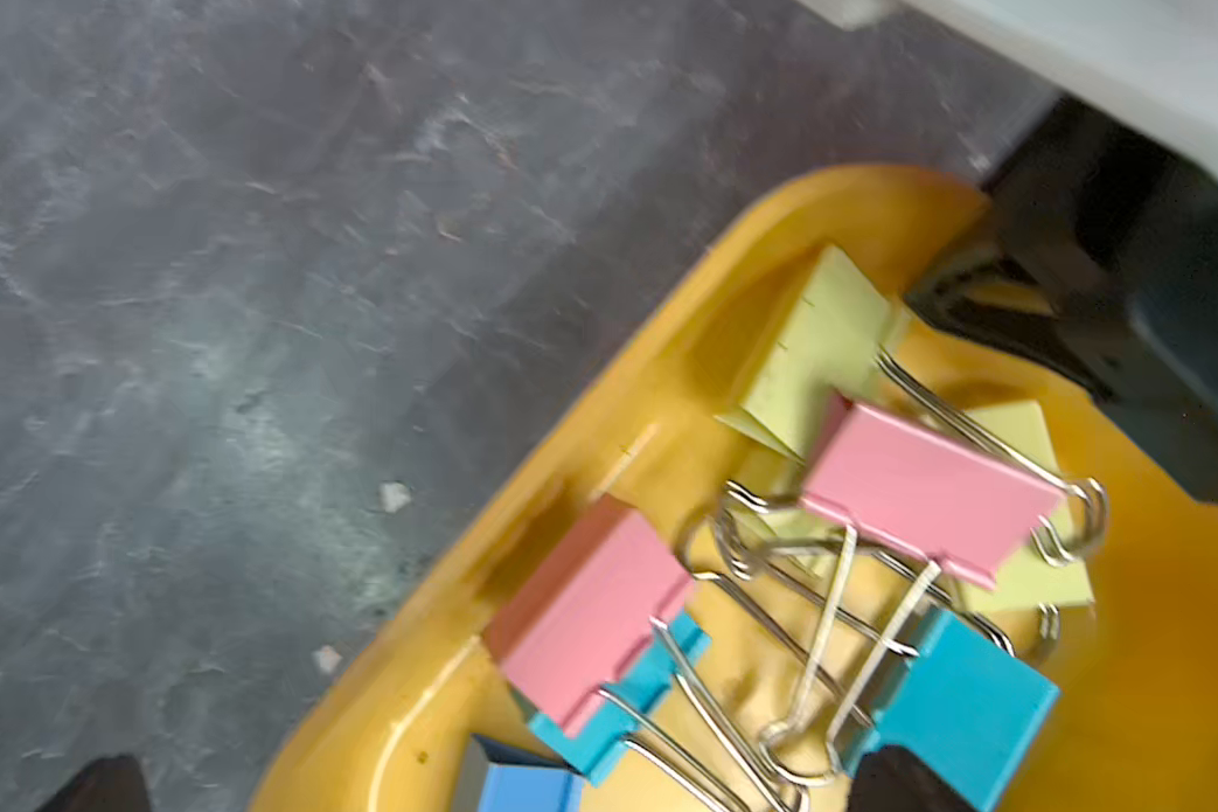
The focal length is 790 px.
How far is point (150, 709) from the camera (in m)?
0.233
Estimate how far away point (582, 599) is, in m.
0.193
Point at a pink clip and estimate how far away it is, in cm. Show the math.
Location: (572, 633)
Edges: (520, 692), (658, 535)
Apparent span = sqrt((658 - 520)^2 + (692 - 535)^2) = 209 px
Physical span: about 5.0 cm
Depth = focal length * physical span / apparent span = 790 * 5.0 / 209 = 18.9 cm
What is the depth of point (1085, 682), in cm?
21.7
